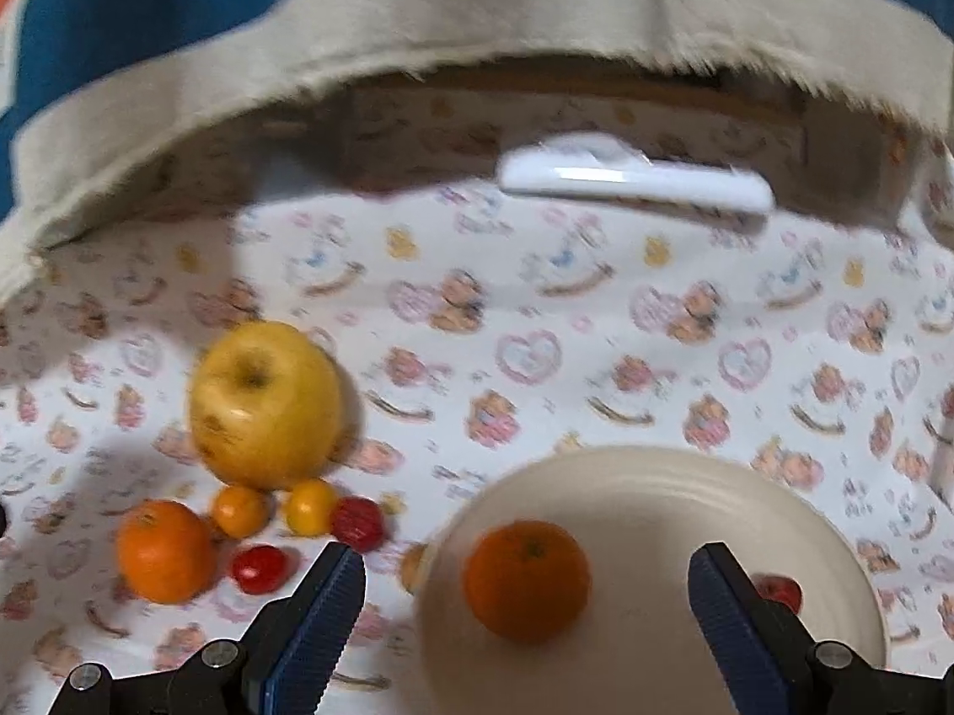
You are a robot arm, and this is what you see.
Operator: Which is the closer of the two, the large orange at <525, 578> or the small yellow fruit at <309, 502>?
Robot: The large orange, it seems.
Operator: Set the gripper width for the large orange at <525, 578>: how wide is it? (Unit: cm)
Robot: My estimate is 4.8 cm.
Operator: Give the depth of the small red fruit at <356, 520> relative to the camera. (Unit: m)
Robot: Looks like 0.227 m.
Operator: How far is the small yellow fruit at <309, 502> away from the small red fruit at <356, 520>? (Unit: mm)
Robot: It comes to 27 mm.
